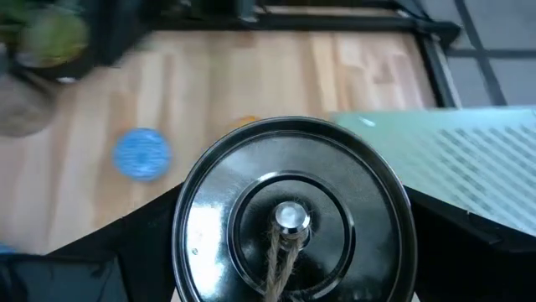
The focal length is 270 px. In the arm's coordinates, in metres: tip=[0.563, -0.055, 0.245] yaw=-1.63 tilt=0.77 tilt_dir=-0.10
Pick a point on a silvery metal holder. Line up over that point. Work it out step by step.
Silvery metal holder: at (291, 220)
Going straight down, the gripper lands at: (293, 196)
Offset right in the picture ≈ -0.003 m
Offset up in the picture ≈ -0.014 m
Picture right, in the arm's axes = (cos(yaw), sin(yaw)) = (cos(-1.63), sin(-1.63)) = (-0.059, -0.998)
Picture up, in the arm's axes = (-sin(yaw), cos(yaw)) = (0.998, -0.059)
Move = offset right * picture right + offset up * picture up = -0.003 * (-0.059, -0.998) + (-0.014) * (0.998, -0.059) = (-0.014, 0.004) m
Target = tip + move = (0.563, -0.055) + (-0.014, 0.004) = (0.549, -0.051) m
Length of the move = sqrt((-0.014)^2 + 0.004^2) = 0.015 m
Lined up before moving (within 0.02 m)? 0.015 < 0.02, so yes
